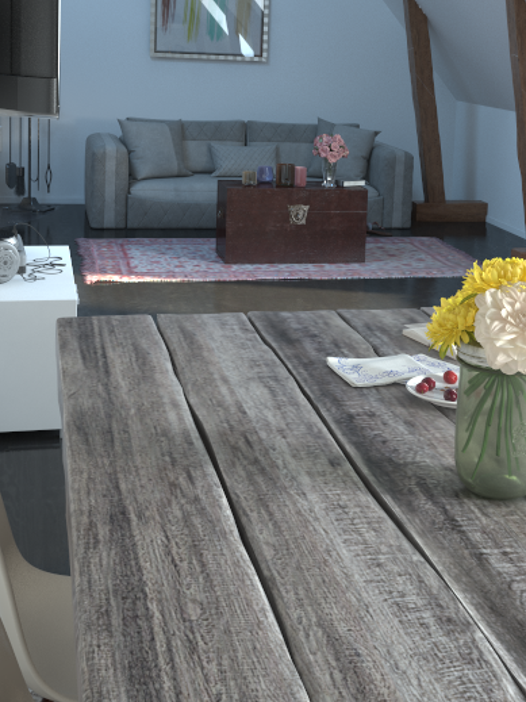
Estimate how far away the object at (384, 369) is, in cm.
248.2
